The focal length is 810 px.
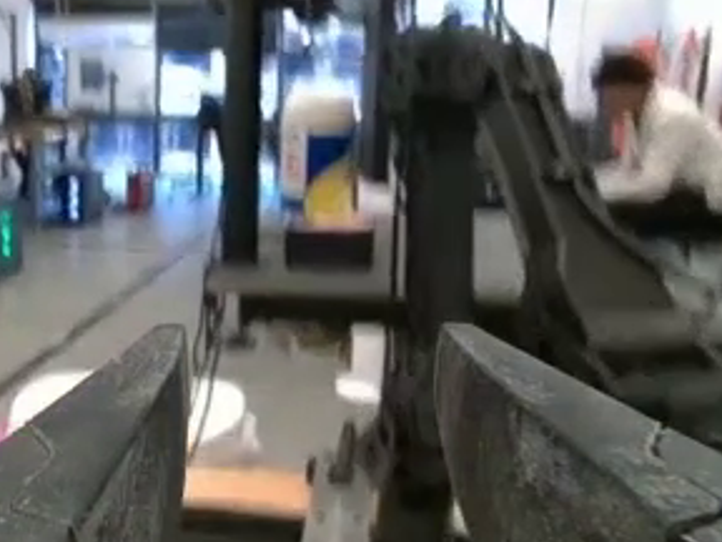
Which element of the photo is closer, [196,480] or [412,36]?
[412,36]

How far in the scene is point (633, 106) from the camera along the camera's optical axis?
3.635 metres

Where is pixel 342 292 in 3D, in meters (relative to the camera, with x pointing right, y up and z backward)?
(-0.025, -0.024, -0.931)

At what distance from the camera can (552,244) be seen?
0.437 meters

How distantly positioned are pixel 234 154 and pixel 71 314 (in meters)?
3.020

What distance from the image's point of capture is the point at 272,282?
37.48 inches

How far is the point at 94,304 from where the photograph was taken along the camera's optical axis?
385.3cm

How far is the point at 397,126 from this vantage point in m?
0.606

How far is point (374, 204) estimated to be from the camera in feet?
3.485

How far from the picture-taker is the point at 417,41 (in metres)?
0.550

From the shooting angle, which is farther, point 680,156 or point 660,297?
point 680,156

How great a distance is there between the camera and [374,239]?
102.9 centimetres

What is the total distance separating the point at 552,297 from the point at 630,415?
1.147ft

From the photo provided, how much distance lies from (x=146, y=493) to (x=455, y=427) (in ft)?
0.128

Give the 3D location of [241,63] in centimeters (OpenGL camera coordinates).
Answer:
(-14.1, 24.4, -93.7)

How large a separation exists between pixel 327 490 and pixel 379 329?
0.276 m

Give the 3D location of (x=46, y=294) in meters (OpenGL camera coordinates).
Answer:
(-1.596, -0.124, -3.946)

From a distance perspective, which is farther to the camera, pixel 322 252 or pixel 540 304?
pixel 322 252

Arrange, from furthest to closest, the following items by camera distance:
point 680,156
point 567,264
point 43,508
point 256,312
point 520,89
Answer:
1. point 680,156
2. point 256,312
3. point 520,89
4. point 567,264
5. point 43,508

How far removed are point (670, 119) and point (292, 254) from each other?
9.355ft

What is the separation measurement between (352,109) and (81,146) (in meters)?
4.581

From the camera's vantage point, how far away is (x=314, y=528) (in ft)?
2.102

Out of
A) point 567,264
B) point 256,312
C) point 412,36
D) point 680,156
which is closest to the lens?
point 567,264
